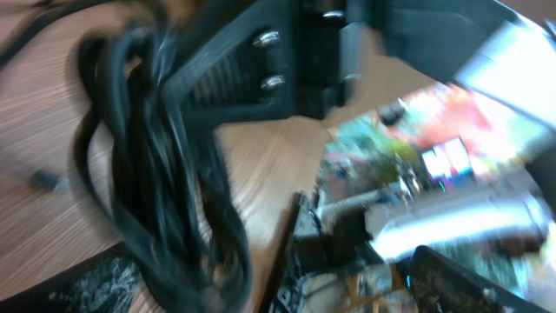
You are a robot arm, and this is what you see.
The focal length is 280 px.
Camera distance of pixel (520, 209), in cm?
Maybe 30.8 centimeters.
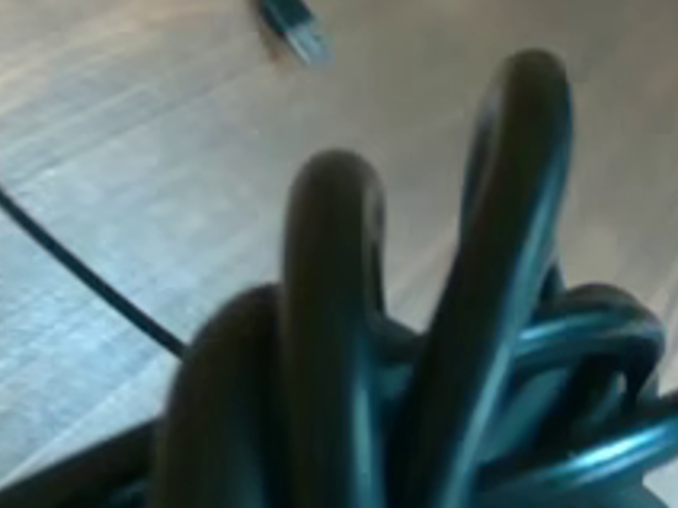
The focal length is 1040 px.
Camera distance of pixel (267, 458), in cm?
Maybe 6.8 centimeters.
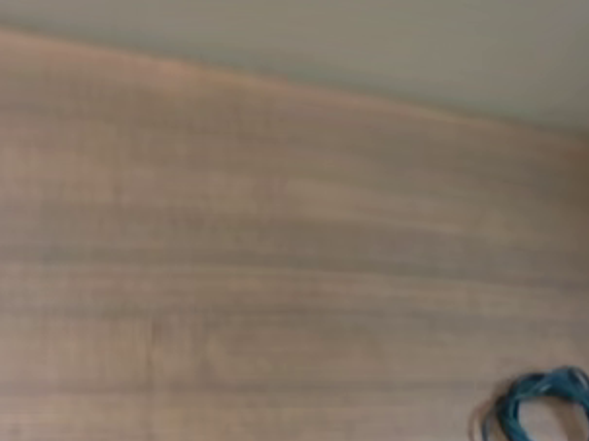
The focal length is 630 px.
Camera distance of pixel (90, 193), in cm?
Maybe 46.5 centimeters.
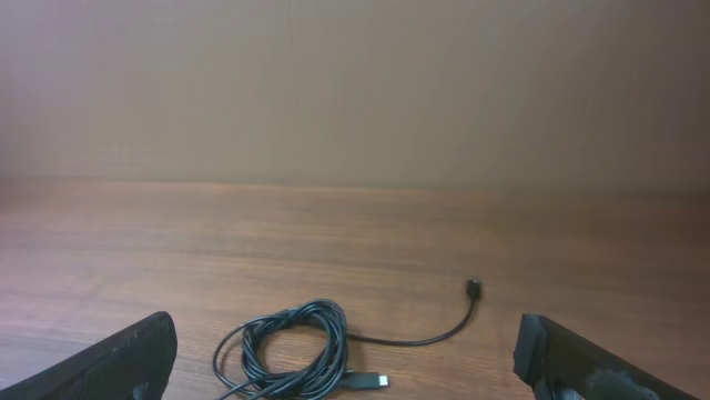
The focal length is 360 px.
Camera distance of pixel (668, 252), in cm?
Maybe 42.2 centimeters.
